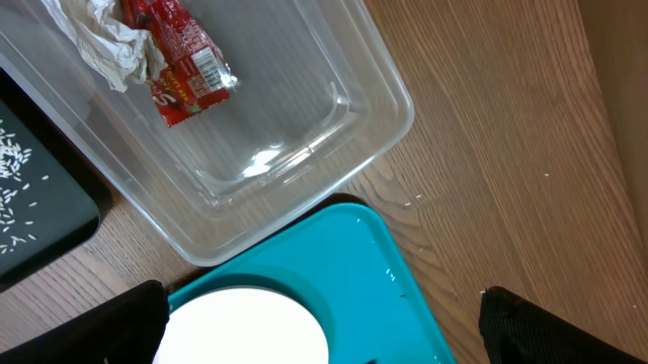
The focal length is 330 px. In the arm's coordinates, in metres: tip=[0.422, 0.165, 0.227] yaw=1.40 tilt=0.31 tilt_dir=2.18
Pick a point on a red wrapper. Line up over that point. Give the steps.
Red wrapper: at (194, 81)
Where the gripper would land: (271, 161)
Offset right in the image ≈ -0.060 m
Offset up in the image ≈ 0.071 m
Image right, in the arm's axes = (cos(yaw), sin(yaw)) = (cos(1.40), sin(1.40)) = (0.170, 0.985)
Image up, in the arm's axes = (-sin(yaw), cos(yaw)) = (-0.985, 0.170)
Move = offset right × image right + offset up × image up = -0.060 × (0.170, 0.985) + 0.071 × (-0.985, 0.170) = (-0.080, -0.047) m
Target = tip + move = (0.422, 0.165) + (-0.080, -0.047) = (0.342, 0.118) m
Distance to move = √((-0.080)² + (-0.047)²) = 0.093 m
Lined up before moving (within 0.02 m)? 0.093 ≥ 0.02, so no
